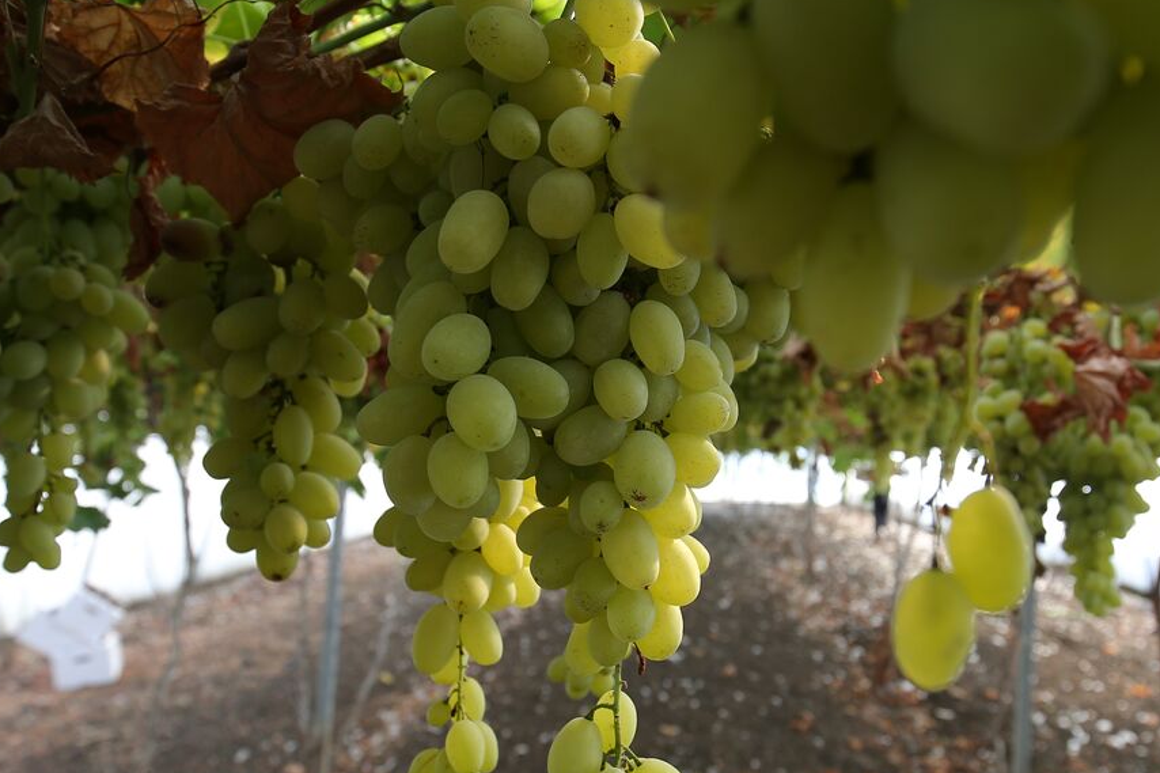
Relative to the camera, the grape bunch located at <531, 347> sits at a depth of 40.0 centimetres.
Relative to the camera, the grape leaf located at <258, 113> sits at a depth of 47.2 centimetres.
